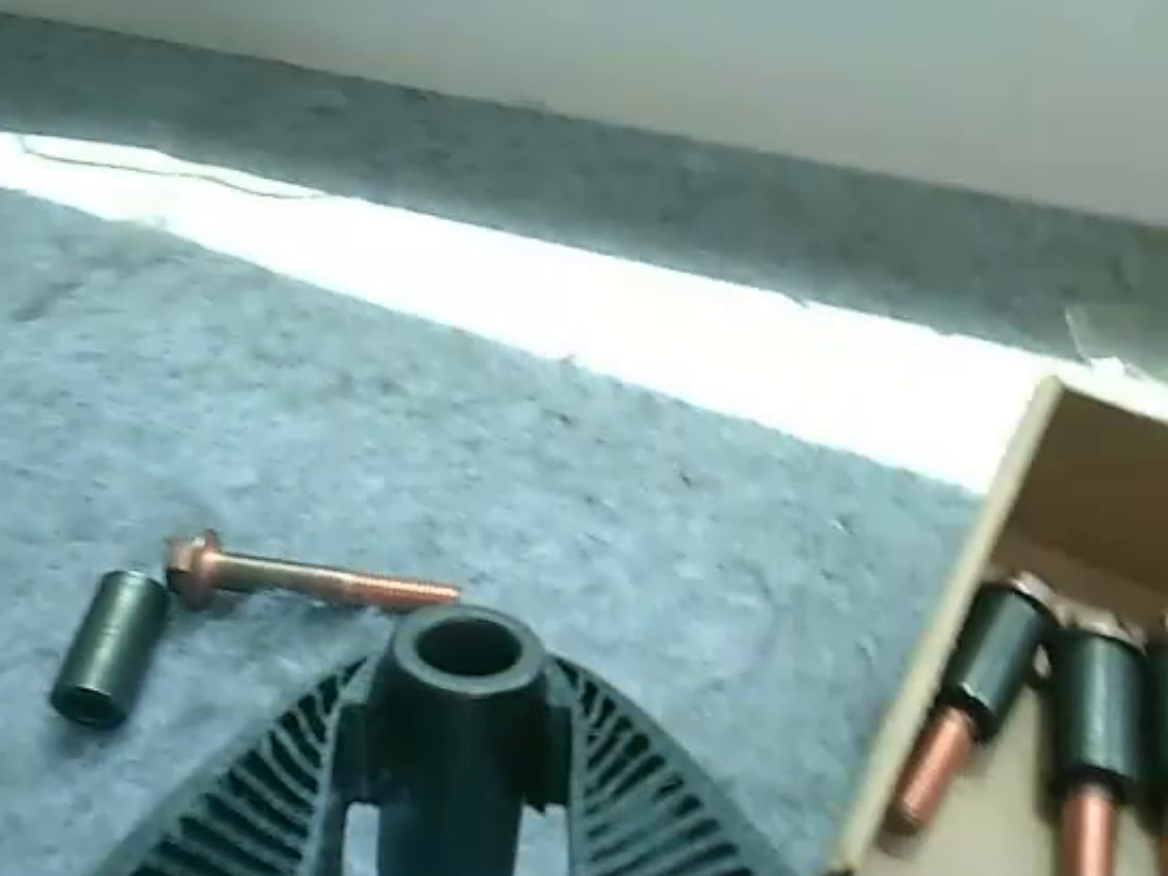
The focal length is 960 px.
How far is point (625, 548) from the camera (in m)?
0.270
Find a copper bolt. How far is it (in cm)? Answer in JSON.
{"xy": [943, 749], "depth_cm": 21.5}
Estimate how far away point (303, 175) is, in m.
0.418
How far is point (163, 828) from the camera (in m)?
0.085
